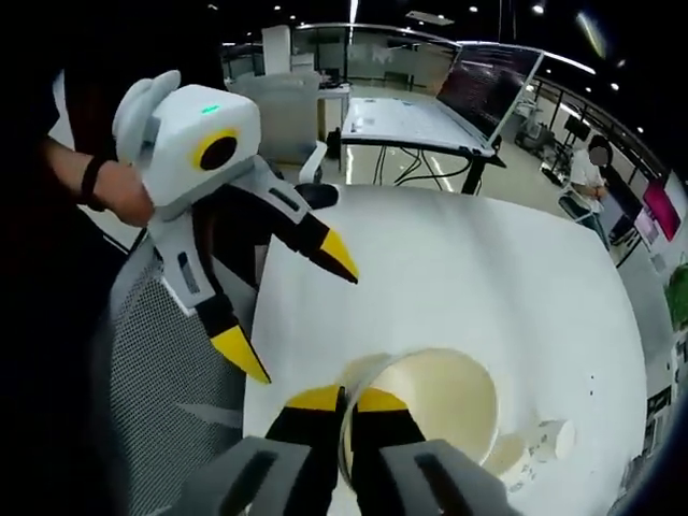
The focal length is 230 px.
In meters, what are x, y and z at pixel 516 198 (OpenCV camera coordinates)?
(1.874, -0.845, 1.835)

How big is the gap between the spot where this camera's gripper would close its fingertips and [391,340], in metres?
0.15

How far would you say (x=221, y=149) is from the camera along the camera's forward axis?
0.09 meters

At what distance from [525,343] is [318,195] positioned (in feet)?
1.48

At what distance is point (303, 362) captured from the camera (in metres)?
0.25

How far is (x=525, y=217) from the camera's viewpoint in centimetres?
44.6

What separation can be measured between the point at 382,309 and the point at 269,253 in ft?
0.65

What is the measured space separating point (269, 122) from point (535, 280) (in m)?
1.05

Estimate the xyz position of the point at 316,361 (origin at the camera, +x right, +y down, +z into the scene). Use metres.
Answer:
(-0.034, 0.103, 0.255)

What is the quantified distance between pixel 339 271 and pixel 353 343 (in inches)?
4.71

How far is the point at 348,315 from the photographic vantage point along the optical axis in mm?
291

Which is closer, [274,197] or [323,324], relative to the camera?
[274,197]

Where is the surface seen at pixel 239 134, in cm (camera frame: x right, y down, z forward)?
(-5.2, -6.9, 8.6)

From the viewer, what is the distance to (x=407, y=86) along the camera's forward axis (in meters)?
3.58

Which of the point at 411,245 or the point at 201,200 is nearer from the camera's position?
the point at 201,200

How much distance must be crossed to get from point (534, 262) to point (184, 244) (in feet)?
1.84

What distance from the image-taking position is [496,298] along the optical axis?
1.011 feet

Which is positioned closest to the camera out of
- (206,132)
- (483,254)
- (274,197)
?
(206,132)

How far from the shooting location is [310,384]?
23.9cm

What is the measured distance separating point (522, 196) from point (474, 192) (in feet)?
7.53

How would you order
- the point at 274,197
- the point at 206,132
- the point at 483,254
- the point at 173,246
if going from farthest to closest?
the point at 483,254 → the point at 274,197 → the point at 173,246 → the point at 206,132

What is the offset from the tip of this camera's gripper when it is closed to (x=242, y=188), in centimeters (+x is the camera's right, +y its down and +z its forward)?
(-8.3, -11.6, 1.1)

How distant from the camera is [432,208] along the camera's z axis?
427mm

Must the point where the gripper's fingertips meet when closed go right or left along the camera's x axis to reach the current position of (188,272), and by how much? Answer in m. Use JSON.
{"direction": "left", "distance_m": 0.107}

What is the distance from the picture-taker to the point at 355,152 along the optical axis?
203.1 centimetres

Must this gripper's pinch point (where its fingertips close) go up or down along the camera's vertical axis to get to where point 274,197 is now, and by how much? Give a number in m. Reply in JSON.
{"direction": "up", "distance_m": 0.113}
